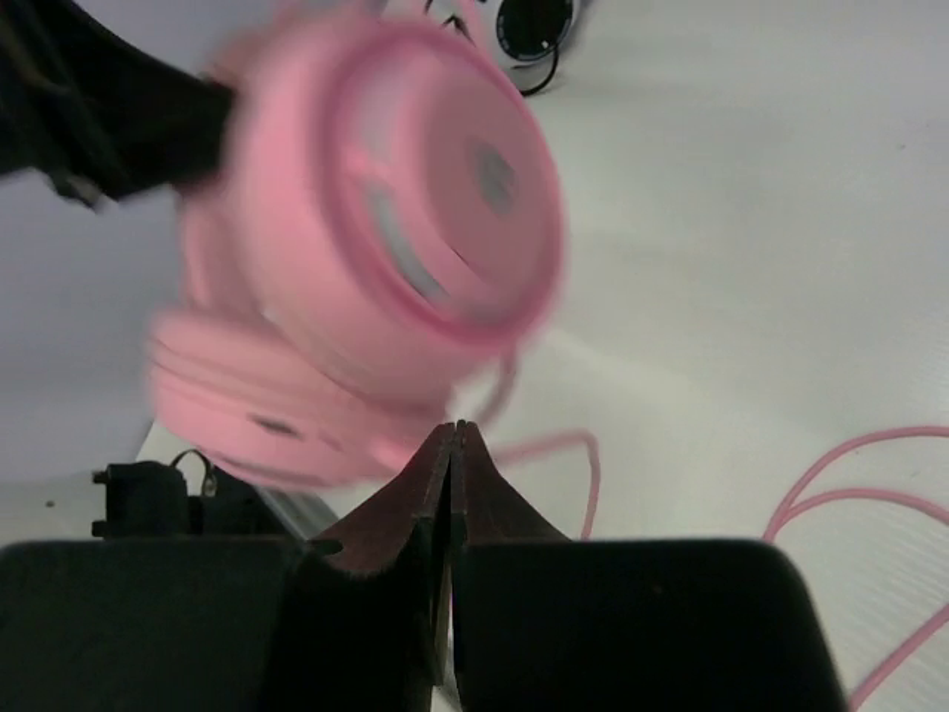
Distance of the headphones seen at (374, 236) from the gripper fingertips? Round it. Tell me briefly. The headphones seen at (374, 236) sits 0.05 m from the gripper's fingertips.
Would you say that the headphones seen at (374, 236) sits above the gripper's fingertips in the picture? Yes.
